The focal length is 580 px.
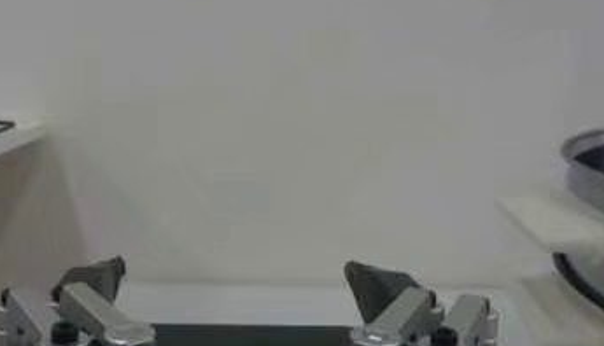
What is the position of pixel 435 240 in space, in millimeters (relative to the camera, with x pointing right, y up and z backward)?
(149, -76, -700)

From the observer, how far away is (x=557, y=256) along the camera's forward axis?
40.9 cm

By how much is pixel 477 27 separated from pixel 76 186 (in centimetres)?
50.5

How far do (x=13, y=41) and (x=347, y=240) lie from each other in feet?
1.551

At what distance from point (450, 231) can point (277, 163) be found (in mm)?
212

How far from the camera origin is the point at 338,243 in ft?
2.309

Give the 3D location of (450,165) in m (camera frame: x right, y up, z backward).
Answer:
(0.164, 0.010, -0.680)

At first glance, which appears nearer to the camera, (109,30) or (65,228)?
(109,30)

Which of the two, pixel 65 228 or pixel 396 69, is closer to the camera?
pixel 396 69

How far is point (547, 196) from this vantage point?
1.275 ft

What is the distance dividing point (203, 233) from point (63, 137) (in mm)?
212

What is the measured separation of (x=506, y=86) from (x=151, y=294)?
468 millimetres

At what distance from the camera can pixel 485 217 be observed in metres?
0.693

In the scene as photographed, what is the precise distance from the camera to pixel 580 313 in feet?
1.210

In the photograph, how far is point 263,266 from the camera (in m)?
0.712

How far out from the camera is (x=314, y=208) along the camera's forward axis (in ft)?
2.277

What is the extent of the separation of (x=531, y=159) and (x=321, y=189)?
0.760ft

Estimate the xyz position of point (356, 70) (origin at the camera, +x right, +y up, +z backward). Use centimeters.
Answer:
(5.9, 11.5, -65.6)

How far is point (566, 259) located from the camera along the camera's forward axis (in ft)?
1.314

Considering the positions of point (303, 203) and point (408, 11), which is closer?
point (408, 11)

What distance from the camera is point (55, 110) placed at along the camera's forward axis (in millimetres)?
675
